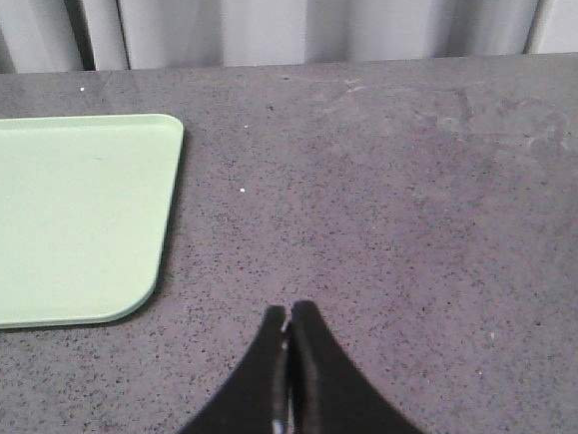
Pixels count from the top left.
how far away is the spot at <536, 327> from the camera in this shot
33.9 centimetres
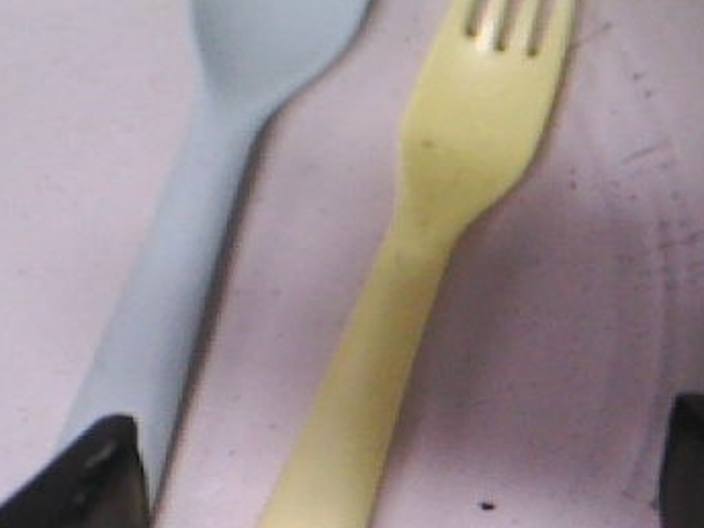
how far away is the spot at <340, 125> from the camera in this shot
18.7 centimetres
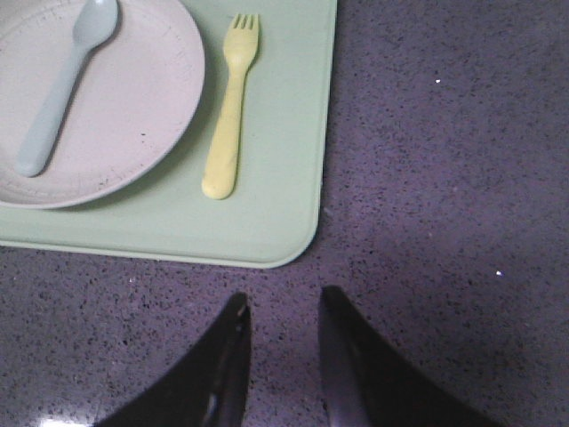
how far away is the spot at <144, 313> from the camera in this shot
27.6 centimetres
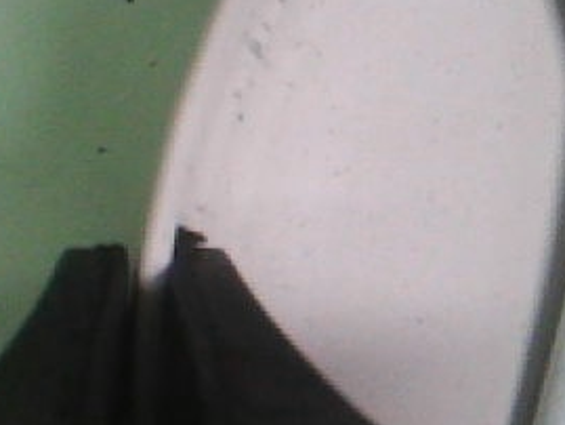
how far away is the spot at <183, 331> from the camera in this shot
10.2 centimetres
